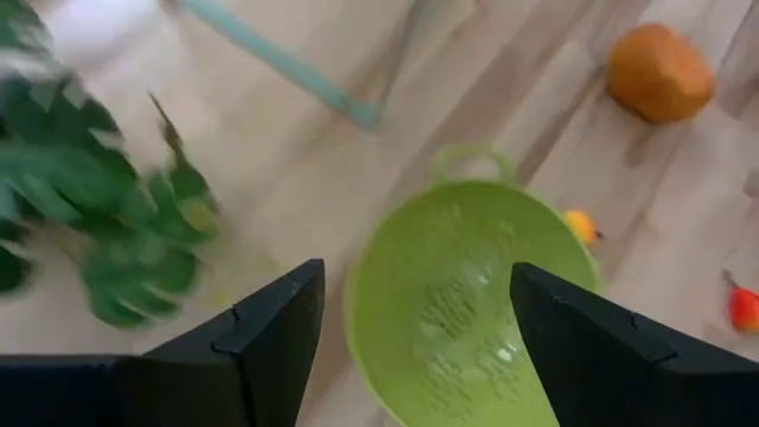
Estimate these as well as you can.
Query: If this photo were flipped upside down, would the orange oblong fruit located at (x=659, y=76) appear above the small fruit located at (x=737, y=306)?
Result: No
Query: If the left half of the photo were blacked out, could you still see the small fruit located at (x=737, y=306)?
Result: Yes
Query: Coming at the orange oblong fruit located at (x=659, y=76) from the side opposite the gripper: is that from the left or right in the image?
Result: Right
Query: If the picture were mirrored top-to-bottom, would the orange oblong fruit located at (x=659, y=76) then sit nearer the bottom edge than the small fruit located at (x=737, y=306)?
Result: Yes
